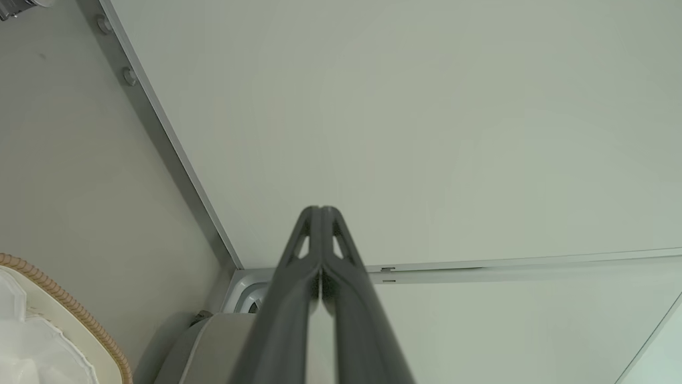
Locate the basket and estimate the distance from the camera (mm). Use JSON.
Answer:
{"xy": [49, 289], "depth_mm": 308}

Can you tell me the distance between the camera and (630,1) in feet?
1.532

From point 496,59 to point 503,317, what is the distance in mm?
719

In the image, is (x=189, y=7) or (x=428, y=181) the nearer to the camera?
(x=189, y=7)

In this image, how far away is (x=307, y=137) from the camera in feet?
2.104

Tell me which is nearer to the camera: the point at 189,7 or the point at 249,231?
the point at 189,7

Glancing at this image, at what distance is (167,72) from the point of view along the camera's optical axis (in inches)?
22.60

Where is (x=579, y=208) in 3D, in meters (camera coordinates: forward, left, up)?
(0.695, -0.483, -0.034)

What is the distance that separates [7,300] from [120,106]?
0.430 metres

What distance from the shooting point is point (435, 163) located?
659mm

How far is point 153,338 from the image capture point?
63.6cm

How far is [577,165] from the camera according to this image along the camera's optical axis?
2.083 feet

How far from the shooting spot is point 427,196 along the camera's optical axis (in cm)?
71.2

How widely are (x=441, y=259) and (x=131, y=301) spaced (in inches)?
27.37

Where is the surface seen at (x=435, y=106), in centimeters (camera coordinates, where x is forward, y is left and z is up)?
(58.7, -16.3, 14.8)

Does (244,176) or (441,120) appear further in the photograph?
(244,176)

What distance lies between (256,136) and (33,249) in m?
0.405

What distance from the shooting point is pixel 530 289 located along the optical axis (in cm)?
85.6
